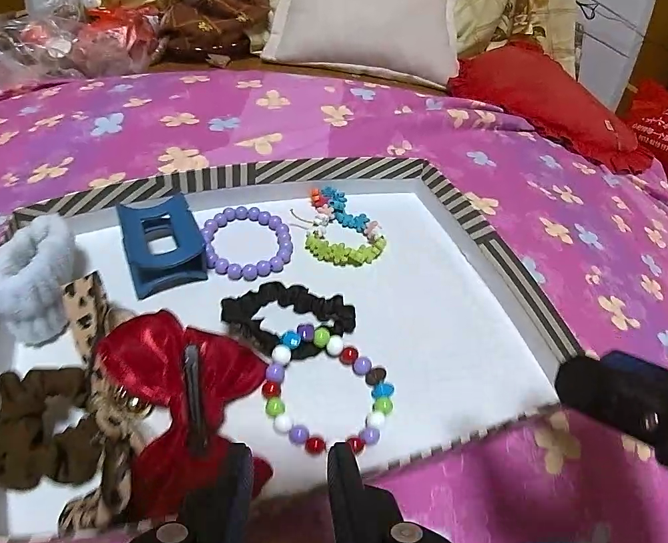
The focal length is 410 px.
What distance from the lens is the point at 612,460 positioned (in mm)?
202

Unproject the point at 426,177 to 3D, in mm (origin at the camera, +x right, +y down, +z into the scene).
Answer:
(80, -83, 346)

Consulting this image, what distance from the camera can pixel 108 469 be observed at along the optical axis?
11.7cm

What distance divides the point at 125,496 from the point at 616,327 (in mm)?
368

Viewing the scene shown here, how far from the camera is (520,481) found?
18.5 centimetres

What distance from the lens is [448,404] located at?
213mm

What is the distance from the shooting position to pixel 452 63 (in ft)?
2.577

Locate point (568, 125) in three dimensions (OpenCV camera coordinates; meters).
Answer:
(0.416, -0.276, 0.614)

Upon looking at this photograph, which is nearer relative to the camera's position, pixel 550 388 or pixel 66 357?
pixel 66 357

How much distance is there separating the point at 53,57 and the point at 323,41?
1.799 ft

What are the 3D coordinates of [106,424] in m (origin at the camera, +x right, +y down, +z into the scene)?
(-0.099, 0.063, 0.149)

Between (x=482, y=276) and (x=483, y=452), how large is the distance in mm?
138

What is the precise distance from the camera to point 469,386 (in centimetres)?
22.4

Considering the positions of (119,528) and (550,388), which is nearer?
(119,528)

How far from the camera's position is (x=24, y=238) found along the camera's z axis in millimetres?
194

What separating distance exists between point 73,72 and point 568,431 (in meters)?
0.878

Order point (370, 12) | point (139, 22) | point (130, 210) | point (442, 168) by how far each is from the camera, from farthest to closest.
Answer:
point (370, 12)
point (139, 22)
point (442, 168)
point (130, 210)

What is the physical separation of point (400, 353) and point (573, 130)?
0.622 m

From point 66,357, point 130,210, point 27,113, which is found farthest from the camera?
point 27,113

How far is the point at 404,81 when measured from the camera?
773 millimetres

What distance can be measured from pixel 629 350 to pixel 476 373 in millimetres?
173

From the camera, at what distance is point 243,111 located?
456 millimetres

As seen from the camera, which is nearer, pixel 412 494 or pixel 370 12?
pixel 412 494
